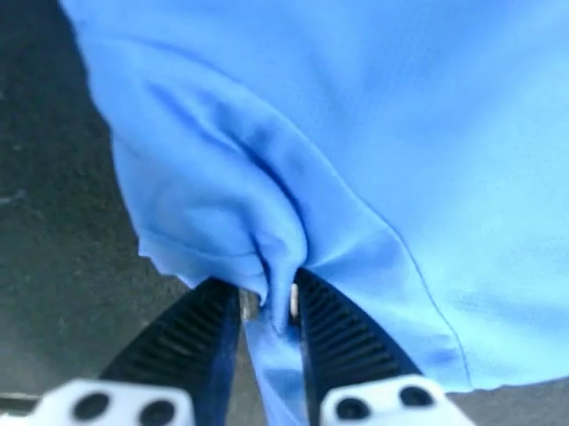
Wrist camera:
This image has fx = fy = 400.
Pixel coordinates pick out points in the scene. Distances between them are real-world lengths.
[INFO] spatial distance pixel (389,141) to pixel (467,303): 6.2 cm
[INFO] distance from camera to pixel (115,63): 8.9 cm
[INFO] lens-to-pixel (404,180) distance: 10.7 cm
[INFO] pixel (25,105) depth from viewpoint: 9.9 cm
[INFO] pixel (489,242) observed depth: 11.6 cm
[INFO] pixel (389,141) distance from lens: 10.1 cm
